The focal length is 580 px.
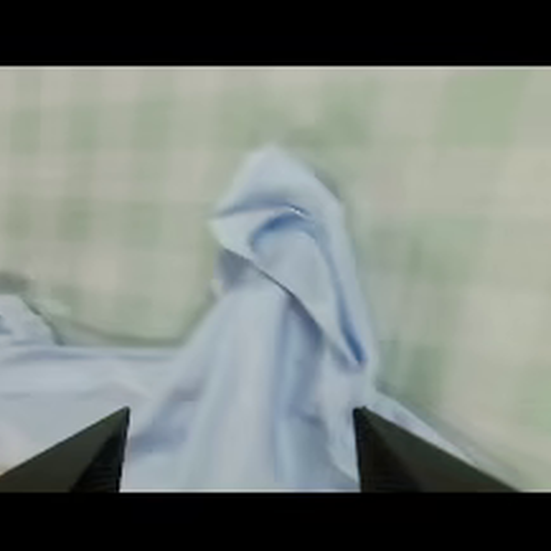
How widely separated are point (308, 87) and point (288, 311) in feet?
0.472

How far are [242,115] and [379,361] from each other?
191 mm

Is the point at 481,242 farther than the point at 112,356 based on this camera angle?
No

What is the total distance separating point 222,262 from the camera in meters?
0.419

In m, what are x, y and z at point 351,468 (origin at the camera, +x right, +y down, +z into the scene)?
(0.050, 0.126, 0.378)

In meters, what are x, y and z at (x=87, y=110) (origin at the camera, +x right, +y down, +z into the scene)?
(-0.155, -0.136, 0.481)

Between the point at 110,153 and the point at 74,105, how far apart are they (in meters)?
0.058

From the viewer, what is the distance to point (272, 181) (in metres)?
0.393

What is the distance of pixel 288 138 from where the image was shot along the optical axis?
0.391m

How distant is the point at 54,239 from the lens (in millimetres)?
512

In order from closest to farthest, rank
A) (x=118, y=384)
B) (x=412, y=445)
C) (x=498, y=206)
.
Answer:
1. (x=412, y=445)
2. (x=498, y=206)
3. (x=118, y=384)

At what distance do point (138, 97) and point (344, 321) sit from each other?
0.238 meters

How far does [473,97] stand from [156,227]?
9.49 inches

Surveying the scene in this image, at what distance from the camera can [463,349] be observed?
1.132ft

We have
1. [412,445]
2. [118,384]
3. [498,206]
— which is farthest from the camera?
[118,384]

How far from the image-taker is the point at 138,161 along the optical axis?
1.500 feet

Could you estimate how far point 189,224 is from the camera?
1.430 feet

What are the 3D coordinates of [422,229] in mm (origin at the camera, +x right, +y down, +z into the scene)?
(86, -26, 349)

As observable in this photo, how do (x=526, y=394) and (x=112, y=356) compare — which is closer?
(x=526, y=394)

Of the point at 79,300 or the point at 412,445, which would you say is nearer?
the point at 412,445

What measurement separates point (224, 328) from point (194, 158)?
0.421 ft

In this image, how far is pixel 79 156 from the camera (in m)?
0.489

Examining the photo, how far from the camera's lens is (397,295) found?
36.1 cm
